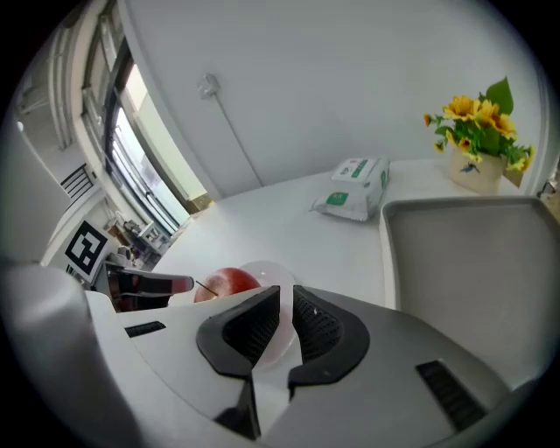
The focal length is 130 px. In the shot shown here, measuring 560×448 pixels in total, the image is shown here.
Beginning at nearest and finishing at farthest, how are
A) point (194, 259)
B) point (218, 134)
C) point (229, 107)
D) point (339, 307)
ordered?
point (339, 307) < point (194, 259) < point (229, 107) < point (218, 134)

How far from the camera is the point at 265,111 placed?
41.7 cm

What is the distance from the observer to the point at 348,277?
0.144 m

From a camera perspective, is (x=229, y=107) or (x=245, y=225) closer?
(x=245, y=225)

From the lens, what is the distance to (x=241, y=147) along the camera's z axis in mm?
542

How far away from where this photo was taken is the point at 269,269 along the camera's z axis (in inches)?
7.75

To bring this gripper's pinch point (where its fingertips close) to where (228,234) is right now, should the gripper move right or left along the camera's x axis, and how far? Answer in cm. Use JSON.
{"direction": "left", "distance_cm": 15.0}

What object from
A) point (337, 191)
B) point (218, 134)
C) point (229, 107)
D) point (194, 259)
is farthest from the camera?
point (218, 134)

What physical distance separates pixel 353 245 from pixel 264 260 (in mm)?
147

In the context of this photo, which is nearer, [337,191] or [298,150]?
[337,191]

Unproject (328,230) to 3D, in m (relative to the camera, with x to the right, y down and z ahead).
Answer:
(0.073, 0.015, 0.216)

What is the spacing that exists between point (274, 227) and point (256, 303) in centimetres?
21.6

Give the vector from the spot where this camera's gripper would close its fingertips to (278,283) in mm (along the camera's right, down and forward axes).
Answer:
(-2, 33, 68)

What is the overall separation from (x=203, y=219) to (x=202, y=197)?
37.98 inches

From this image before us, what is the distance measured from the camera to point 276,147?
1.655ft

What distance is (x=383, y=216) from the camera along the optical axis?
0.490 ft

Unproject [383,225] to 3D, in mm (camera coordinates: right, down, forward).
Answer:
(127, 4, 148)

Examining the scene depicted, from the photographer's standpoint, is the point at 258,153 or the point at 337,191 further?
the point at 258,153

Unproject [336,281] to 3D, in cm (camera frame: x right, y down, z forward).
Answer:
(6.3, 7.3, 14.8)

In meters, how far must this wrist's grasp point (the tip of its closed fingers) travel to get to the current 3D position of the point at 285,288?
0.068

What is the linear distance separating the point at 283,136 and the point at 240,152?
0.731 ft

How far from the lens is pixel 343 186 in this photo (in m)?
0.207

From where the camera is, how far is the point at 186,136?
21.65 inches

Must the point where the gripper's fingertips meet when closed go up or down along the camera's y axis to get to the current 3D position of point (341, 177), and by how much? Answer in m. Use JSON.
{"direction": "up", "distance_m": 0.135}

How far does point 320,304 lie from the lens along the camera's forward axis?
74 millimetres

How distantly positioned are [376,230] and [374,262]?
5.4 centimetres

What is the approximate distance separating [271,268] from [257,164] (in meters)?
0.524
